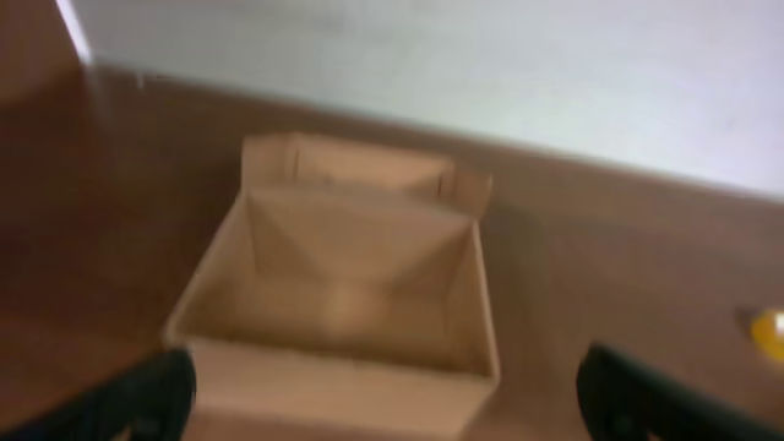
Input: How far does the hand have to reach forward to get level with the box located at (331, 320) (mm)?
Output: 213 mm.
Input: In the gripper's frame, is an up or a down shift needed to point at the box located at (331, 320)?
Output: The gripper should go down.
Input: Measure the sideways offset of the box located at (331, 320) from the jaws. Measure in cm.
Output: Approximately 5.6 cm to the left.
